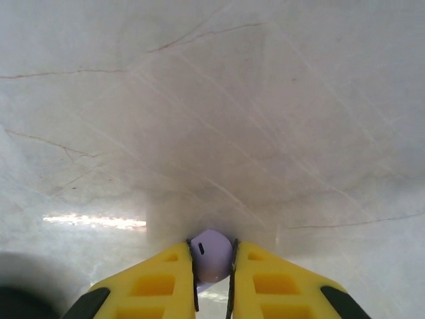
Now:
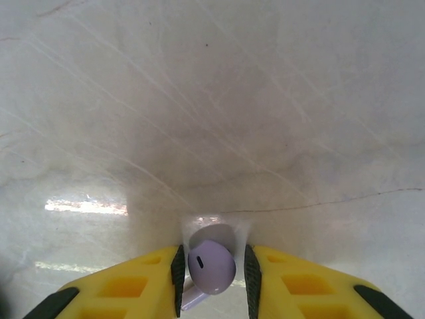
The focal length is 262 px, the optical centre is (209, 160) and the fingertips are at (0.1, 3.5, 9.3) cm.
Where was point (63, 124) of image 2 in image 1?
[154, 147]
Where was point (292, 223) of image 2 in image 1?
[353, 238]
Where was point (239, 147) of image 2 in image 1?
[312, 169]
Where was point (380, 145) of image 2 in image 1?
out of view
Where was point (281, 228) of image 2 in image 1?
[342, 242]
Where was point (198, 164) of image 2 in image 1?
[273, 183]
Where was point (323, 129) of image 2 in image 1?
[388, 153]
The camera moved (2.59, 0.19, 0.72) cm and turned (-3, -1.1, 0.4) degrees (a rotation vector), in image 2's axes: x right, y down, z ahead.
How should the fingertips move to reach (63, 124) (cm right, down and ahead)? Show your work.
In image 1: (154, 147)
Lens distortion: small
Corrected for the turn = (154, 147) rotated by (3, 1.1, -0.4) degrees = (159, 134)
Disparity in x = 159 - 63 = 96 px
Pixels from centre = 159 - 209 = -50 px
Depth = (focal length * move right - pixels from centre * move ahead) / disparity = (262 * 2.59 - (-50) * 0.72) / 96 = (678.58 - (-36)) / 96 = 714.58 / 96 = 7.4 cm
Right of the camera = (x - centre x) * depth / focal length = (63 - 209) * 7.4 / 262 = -4.1 cm
Down from the camera = (y - centre y) * depth / focal length = (124 - 160) * 7.4 / 262 = -1.0 cm
Offset = (right, down, depth) - fingertips = (-4.1, -1.0, 7.4) - (0.1, 3.5, 9.3) = (-4.2, -4.5, -1.9) cm
If I closed now, would that point be between the fingertips? no
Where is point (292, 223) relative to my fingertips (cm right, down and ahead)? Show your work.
In image 1: (353, 238)
Lens distortion: small
Corrected for the turn = (353, 238) rotated by (3, 1.1, -0.4) degrees = (358, 223)
Disparity in x = 358 - 292 = 66 px
Pixels from centre = 358 - 209 = 149 px
Depth = (focal length * move right - pixels from centre * move ahead) / disparity = (262 * 2.59 - 149 * 0.72) / 66 = (678.58 - 107.28) / 66 = 571.3 / 66 = 8.7 cm
Right of the camera = (x - centre x) * depth / focal length = (292 - 209) * 8.7 / 262 = 2.8 cm
Down from the camera = (y - centre y) * depth / focal length = (223 - 160) * 8.7 / 262 = 2.1 cm
Offset = (right, down, depth) - fingertips = (2.8, 2.1, 8.7) - (0.1, 3.5, 9.3) = (2.7, -1.4, -0.6) cm
If I closed now, would that point be between the fingertips? maybe
